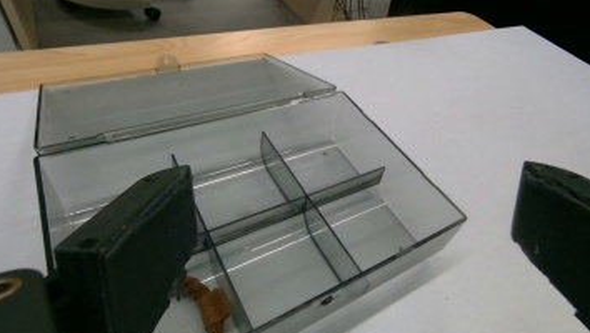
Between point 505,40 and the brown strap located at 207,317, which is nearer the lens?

Depth-wise, of the brown strap located at 207,317 and point 505,40, the nearer is the brown strap located at 207,317.

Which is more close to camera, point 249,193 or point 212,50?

In the depth comparison of point 249,193 and point 212,50, the closer one is point 249,193.

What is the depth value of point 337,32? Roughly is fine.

The camera sees point 337,32 at a depth of 46 centimeters.

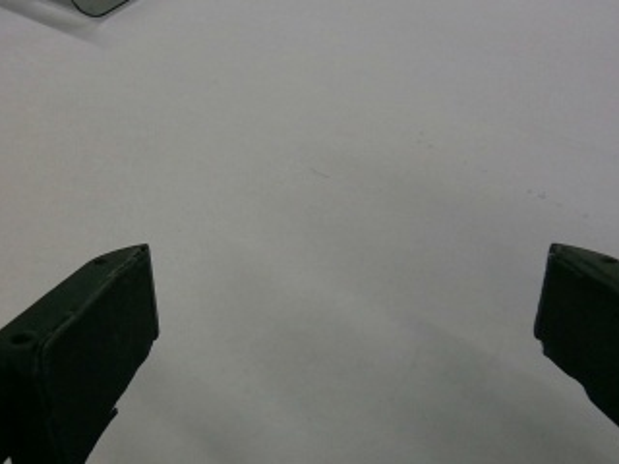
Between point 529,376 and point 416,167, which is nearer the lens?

Depth-wise, of point 416,167 and point 529,376, the nearer is point 529,376.

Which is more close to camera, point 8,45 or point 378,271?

In the depth comparison of point 8,45 and point 378,271, the closer one is point 378,271.

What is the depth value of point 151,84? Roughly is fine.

The camera sees point 151,84 at a depth of 20 centimeters.

